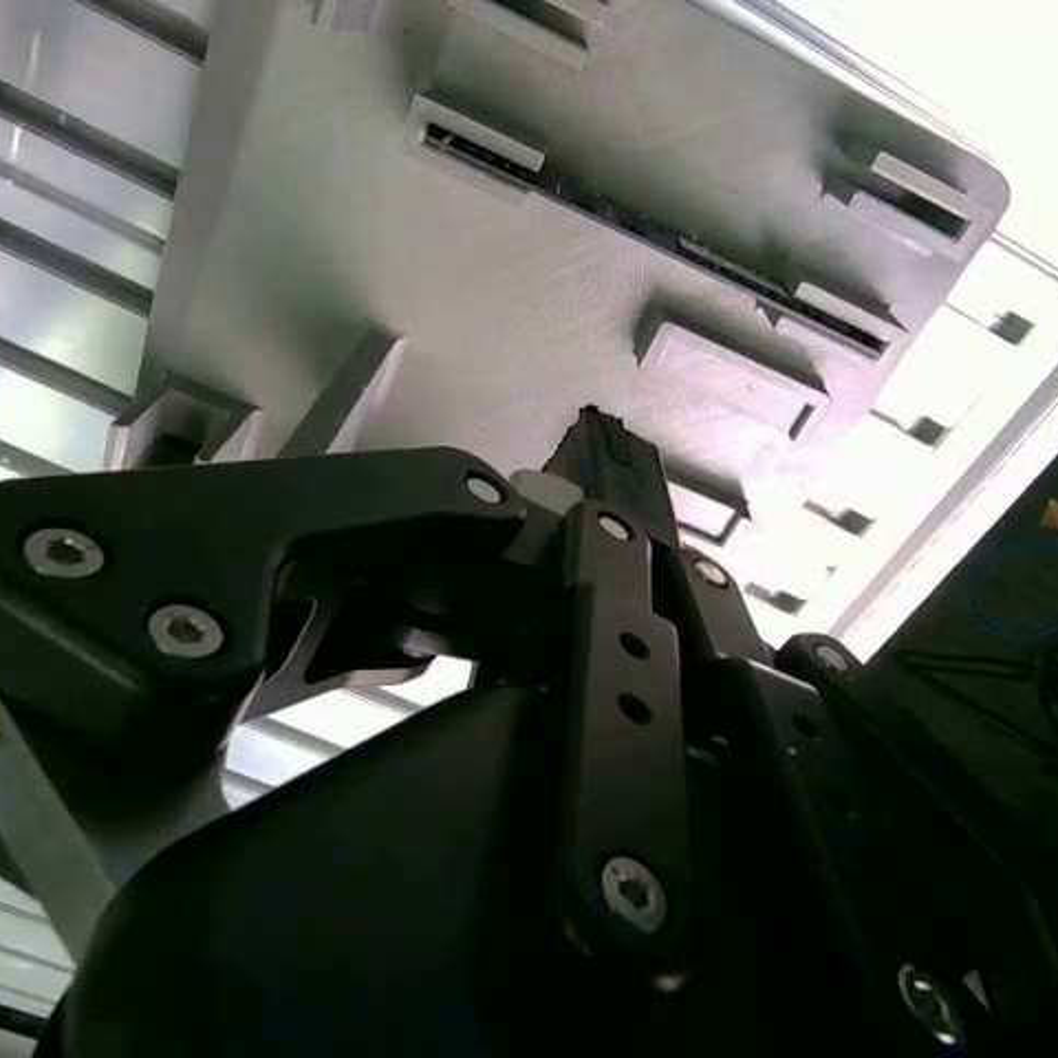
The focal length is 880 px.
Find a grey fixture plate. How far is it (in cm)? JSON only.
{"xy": [327, 225], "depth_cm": 25.4}
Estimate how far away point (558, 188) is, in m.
0.232
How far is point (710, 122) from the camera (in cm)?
23.4
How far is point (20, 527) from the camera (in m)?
0.077
